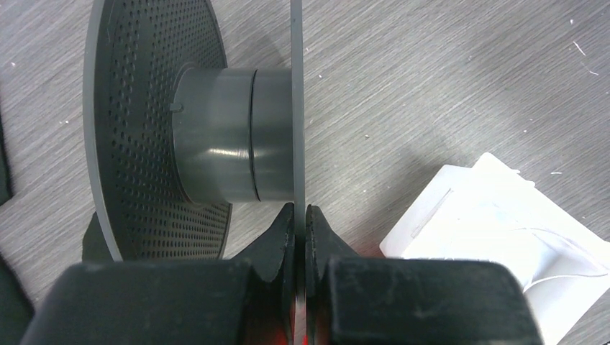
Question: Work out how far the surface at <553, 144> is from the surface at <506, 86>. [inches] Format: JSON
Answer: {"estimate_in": 2.8}

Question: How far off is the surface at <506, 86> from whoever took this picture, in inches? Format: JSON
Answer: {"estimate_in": 11.2}

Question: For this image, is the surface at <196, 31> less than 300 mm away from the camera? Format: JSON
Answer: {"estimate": true}

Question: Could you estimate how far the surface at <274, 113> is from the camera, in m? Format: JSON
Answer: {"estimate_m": 0.147}

